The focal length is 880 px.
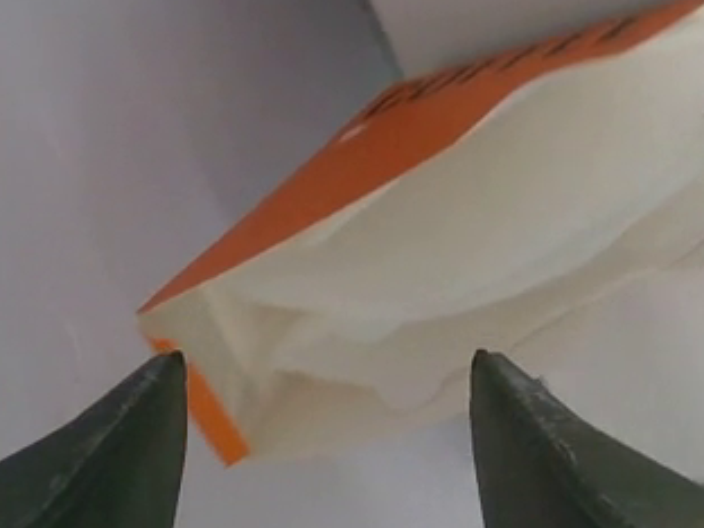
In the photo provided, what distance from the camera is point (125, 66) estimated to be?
29.1 cm

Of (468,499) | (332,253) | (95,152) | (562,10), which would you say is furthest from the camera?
(468,499)

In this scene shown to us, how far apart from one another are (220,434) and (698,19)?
0.17 m

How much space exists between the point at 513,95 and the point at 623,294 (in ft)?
0.37

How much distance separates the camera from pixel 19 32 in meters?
0.27

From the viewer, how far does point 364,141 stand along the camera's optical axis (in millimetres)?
262

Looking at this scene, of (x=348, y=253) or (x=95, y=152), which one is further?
(x=95, y=152)

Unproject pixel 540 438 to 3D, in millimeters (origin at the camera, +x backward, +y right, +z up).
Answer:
(-100, 21, -20)

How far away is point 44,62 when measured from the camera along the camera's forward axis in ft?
0.90

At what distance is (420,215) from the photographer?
0.711 ft

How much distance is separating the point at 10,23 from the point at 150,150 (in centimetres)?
5.9

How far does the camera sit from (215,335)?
0.753 ft

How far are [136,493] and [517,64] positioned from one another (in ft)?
0.59

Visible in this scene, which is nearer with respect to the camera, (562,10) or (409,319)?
(409,319)

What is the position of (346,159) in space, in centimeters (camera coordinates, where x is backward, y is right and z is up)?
(-25.4, -0.2, 3.0)

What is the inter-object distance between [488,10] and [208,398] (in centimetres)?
14.8

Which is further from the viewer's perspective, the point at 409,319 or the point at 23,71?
the point at 23,71

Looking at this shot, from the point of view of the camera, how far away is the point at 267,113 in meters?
0.33

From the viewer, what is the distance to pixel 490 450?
0.13 m

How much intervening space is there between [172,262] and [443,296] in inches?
4.57

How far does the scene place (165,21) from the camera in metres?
0.30

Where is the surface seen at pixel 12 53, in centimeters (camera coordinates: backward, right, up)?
(-26.6, -10.4, 6.4)

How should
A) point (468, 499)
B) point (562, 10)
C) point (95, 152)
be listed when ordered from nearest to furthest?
point (562, 10)
point (95, 152)
point (468, 499)
